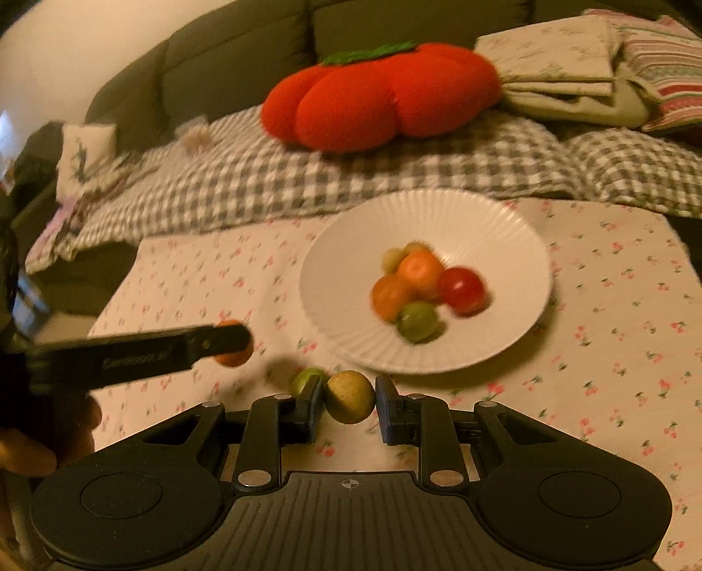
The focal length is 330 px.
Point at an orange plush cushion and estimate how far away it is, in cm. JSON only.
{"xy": [428, 90], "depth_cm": 30.7}
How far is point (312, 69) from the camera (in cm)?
39.6
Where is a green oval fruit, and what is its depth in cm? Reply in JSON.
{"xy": [349, 393], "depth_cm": 12.2}
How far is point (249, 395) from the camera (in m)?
0.259
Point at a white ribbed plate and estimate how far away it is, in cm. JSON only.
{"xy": [469, 229], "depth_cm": 29.4}
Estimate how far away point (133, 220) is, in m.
0.503
